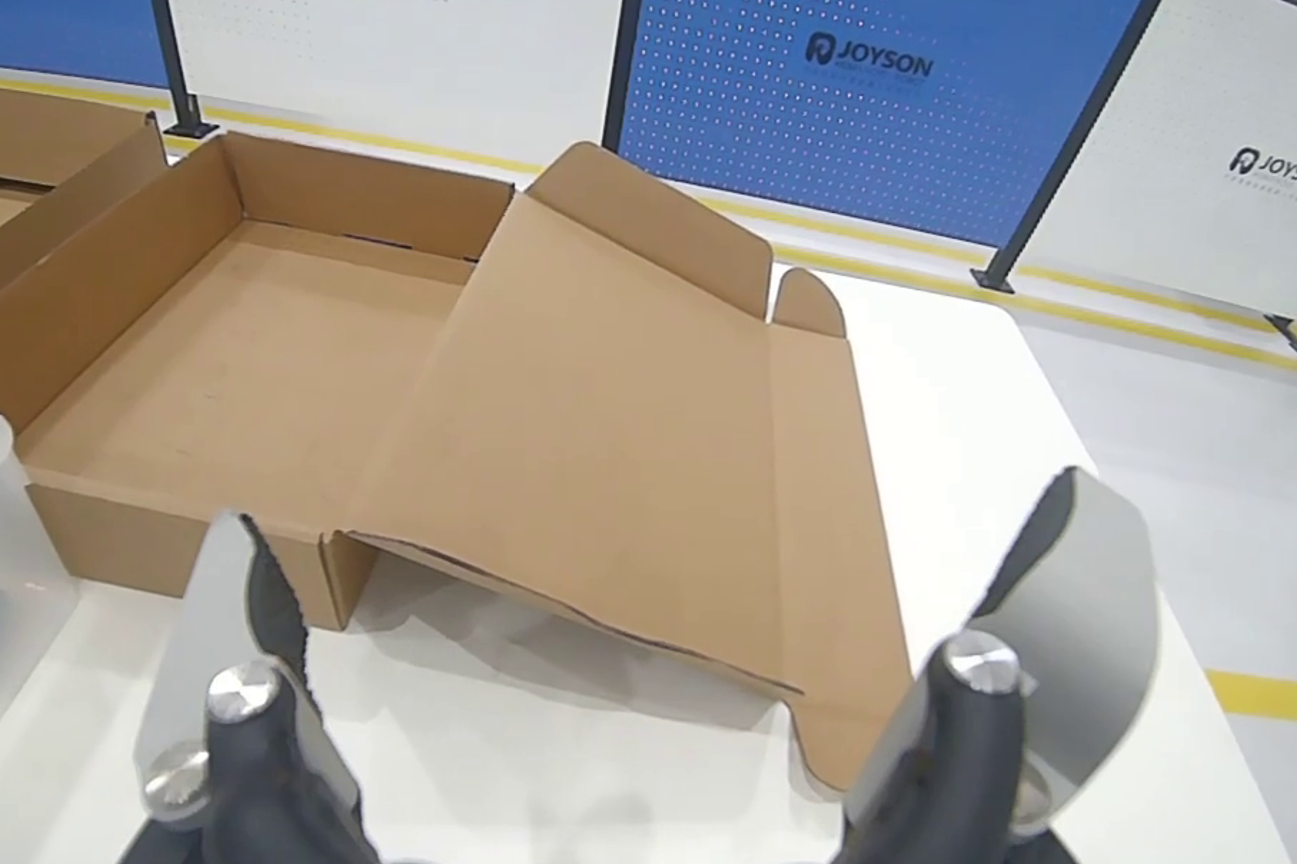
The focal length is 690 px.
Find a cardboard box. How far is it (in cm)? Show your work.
Position in the image: (551, 394)
Edge pixels: (24, 273), (879, 512)
Size in the image = √((879 − 24)² + (512 − 273)²) = 888 px
Actual size ≈ 48.1 cm
Distance from the camera = focal length × actual size ÷ size in the image = 690 × 48.1 ÷ 888 = 37.4 cm
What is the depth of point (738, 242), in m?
0.49
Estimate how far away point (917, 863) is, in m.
0.07
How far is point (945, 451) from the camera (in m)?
0.46
